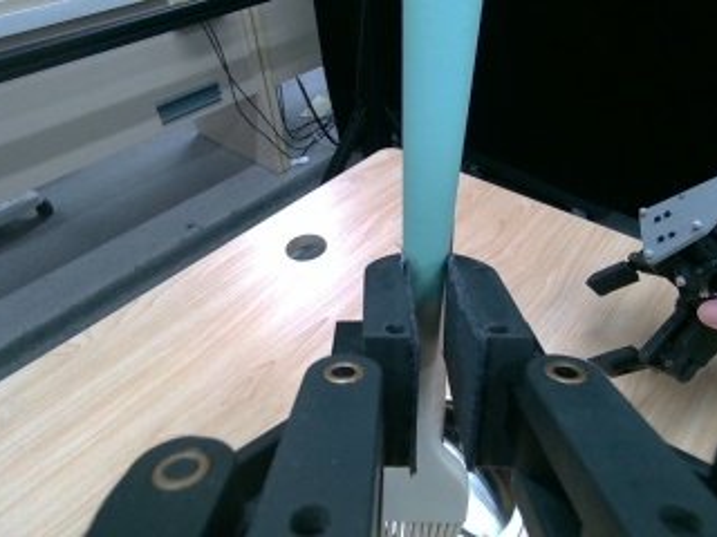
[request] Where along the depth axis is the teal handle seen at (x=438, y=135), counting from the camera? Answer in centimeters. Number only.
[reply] 8.3
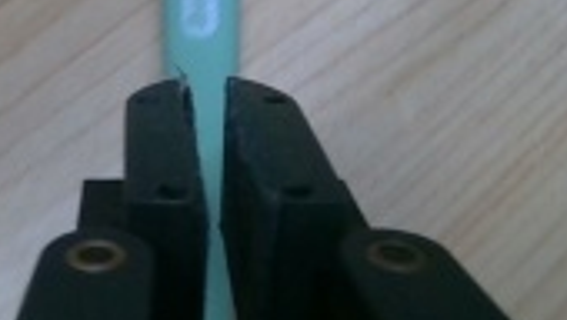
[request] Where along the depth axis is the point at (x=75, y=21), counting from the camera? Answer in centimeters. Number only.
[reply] 14.1
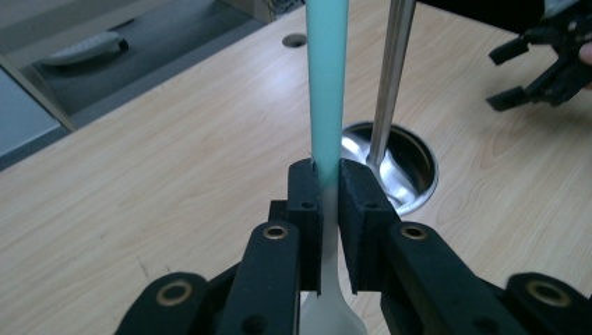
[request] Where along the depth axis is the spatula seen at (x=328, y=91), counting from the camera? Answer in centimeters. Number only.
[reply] 8.4
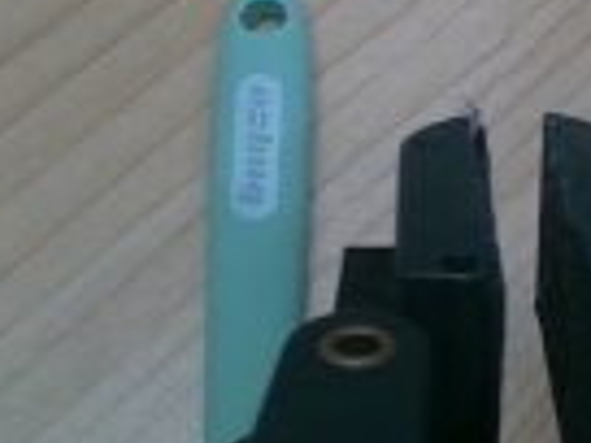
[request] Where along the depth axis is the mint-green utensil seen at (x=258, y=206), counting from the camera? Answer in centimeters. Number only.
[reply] 13.8
